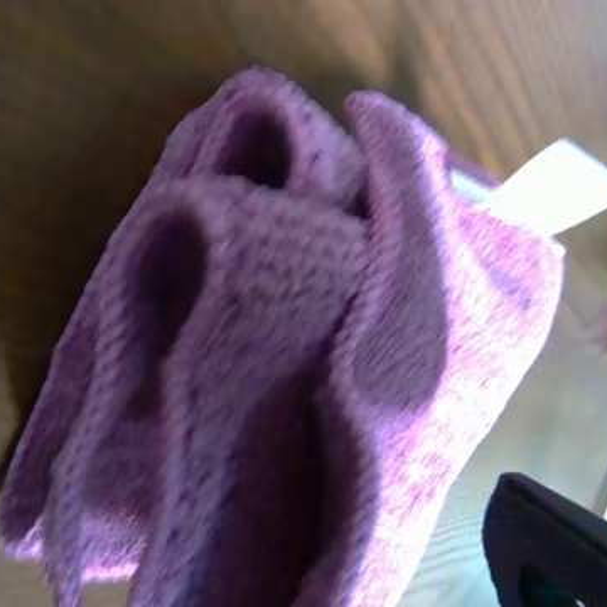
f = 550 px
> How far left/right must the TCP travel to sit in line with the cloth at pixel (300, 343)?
Around 0.012 metres to the right.
